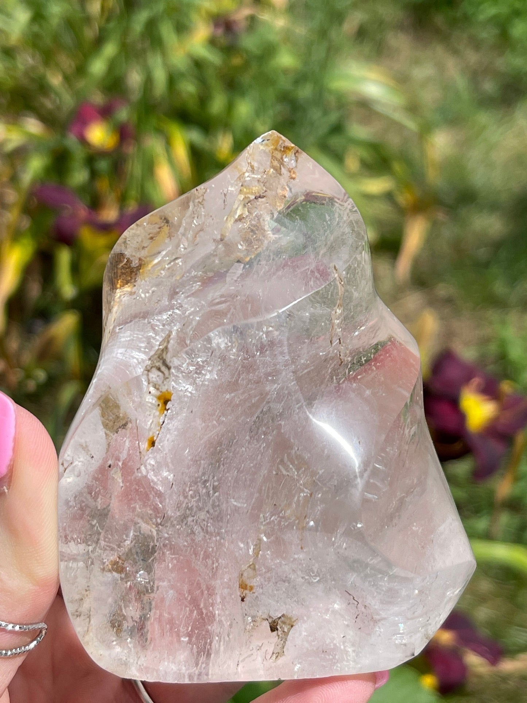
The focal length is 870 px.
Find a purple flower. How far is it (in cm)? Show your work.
Location: (81, 213)
Edges: (35, 197), (143, 216)
Size in the image = √((143 - 35)² + (216 - 197)²) = 110 px
Physical size ≈ 9.5 cm
Depth = focal length × physical size / size in the image = 870 × 9.5 / 110 = 75.1 cm
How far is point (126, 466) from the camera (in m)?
0.448
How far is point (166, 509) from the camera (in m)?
0.446
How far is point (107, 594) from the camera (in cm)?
44.7
